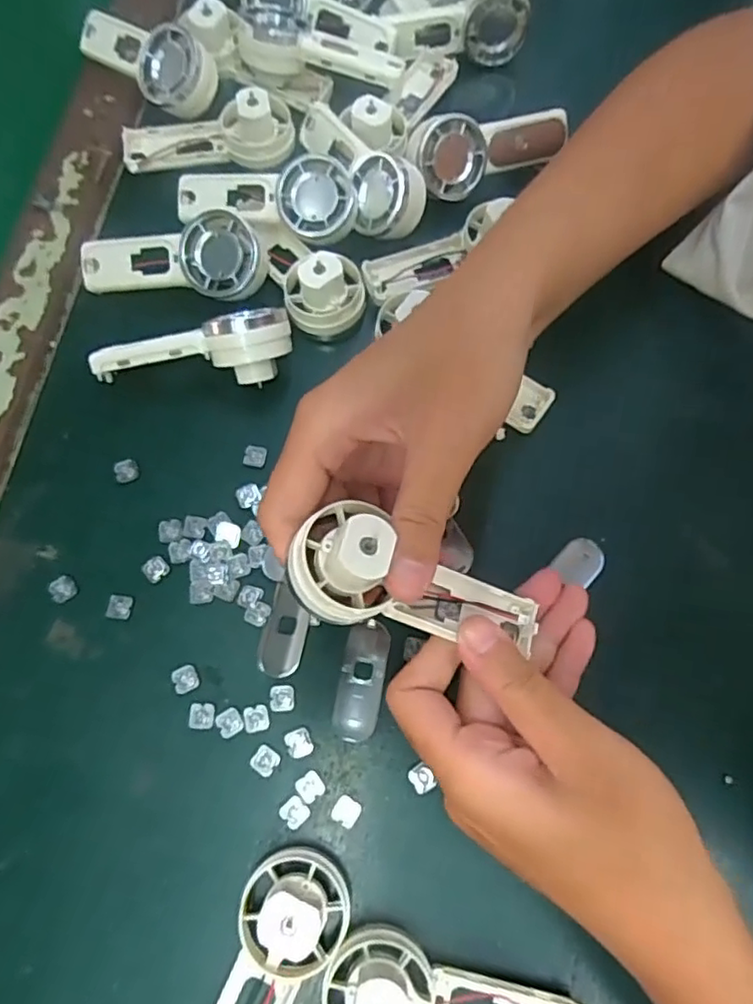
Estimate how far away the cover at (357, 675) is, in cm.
27.3
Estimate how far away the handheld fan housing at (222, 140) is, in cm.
34.6
